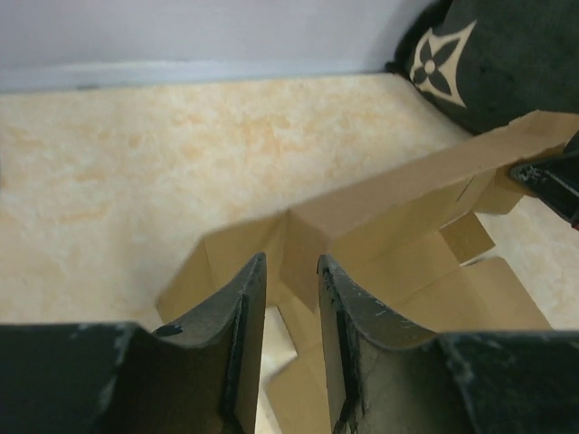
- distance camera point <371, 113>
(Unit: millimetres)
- 561 mm
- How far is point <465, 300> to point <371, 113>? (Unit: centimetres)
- 30.9 cm
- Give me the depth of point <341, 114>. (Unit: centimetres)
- 54.7 cm
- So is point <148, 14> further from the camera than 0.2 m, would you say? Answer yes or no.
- yes
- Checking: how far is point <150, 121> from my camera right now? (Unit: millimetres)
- 473 mm
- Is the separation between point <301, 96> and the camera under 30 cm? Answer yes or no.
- no
